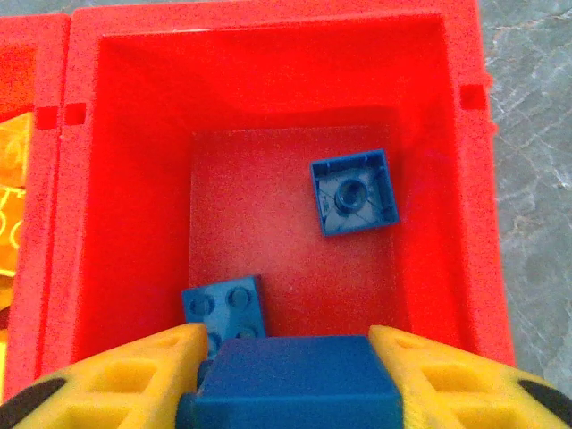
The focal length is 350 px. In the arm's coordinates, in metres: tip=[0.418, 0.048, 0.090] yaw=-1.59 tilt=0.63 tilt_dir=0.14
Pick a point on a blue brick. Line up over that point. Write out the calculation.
Blue brick: at (295, 394)
Where the gripper would land: (291, 343)
Gap right in the image: about 0.005 m
Gap up in the image: about -0.002 m
Image right, in the arm's axes = (cos(yaw), sin(yaw)) = (cos(-1.59), sin(-1.59)) = (-0.019, -1.000)
Image up, in the arm's axes = (-sin(yaw), cos(yaw)) = (1.000, -0.019)
Move = gap right * image right + gap up * image up = 0.005 * (-0.019, -1.000) + (-0.002) * (1.000, -0.019) = (-0.002, -0.005) m
Target = tip + move = (0.418, 0.048) + (-0.002, -0.005) = (0.416, 0.043) m
Distance to move = sqrt((-0.002)^2 + (-0.005)^2) = 0.005 m
Already lined up (within 0.02 m)? 0.005 < 0.02, so yes
